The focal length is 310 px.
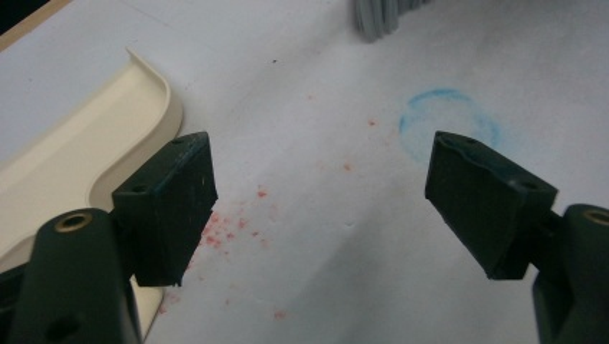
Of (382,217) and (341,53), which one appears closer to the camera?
(382,217)

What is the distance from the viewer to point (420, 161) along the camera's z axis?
0.489 feet

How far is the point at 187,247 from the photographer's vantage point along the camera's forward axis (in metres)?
0.087

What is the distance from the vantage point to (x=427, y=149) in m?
0.151

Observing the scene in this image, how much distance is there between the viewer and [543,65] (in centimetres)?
15.8

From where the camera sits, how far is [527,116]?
0.147 meters

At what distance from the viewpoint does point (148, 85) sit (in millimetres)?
220

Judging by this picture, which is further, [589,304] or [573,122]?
[573,122]

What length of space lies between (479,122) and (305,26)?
132 millimetres

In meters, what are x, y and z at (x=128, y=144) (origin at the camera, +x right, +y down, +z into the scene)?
(-0.113, -0.018, 0.200)

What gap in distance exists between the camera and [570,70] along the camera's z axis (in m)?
0.153

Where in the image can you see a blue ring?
(450, 123)

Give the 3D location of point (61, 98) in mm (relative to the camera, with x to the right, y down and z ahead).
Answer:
(-192, -58, 245)

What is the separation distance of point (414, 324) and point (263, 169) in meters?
0.100

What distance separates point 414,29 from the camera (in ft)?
0.625

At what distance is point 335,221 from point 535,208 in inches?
3.37

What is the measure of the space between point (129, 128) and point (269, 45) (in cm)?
11.0

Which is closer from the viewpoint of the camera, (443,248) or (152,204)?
(152,204)
